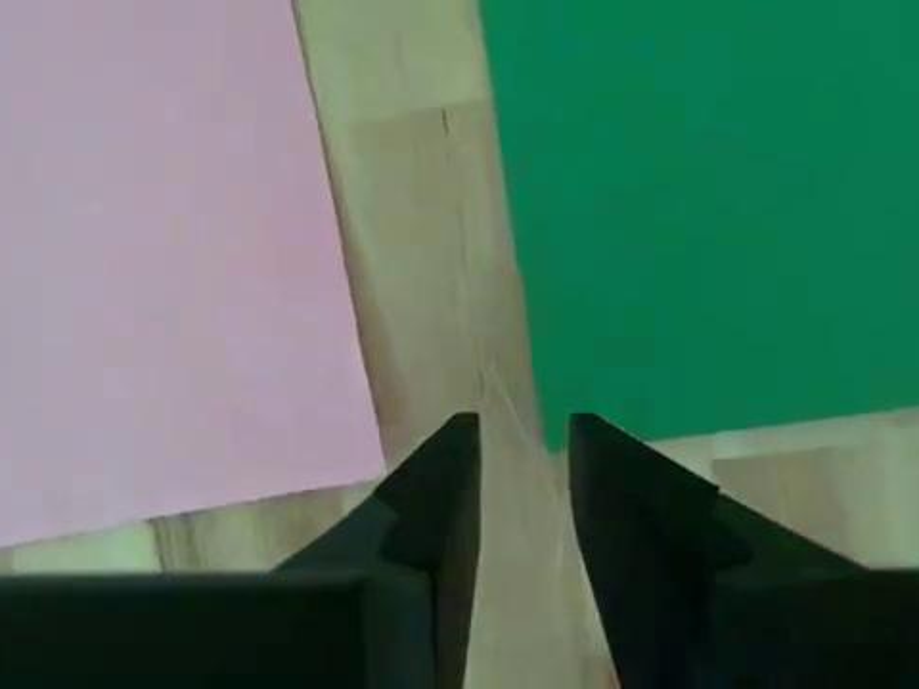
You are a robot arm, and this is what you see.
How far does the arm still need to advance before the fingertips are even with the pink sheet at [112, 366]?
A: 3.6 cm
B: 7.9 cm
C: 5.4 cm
B
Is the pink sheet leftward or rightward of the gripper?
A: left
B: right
A
